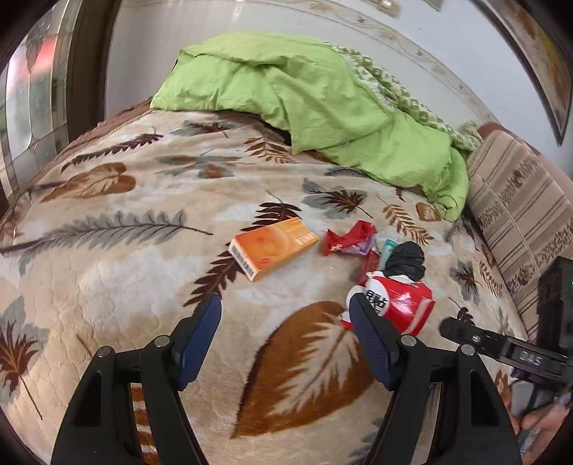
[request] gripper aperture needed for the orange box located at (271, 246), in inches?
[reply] approx. 1.9 in
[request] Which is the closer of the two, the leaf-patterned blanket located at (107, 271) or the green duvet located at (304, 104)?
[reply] the leaf-patterned blanket
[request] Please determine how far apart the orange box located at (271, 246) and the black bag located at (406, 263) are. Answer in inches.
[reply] approx. 6.2 in
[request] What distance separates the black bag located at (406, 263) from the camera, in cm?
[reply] approx. 23.0 cm
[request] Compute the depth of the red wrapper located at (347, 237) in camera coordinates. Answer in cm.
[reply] approx. 29.6 cm
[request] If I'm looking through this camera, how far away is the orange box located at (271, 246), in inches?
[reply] approx. 9.2 in
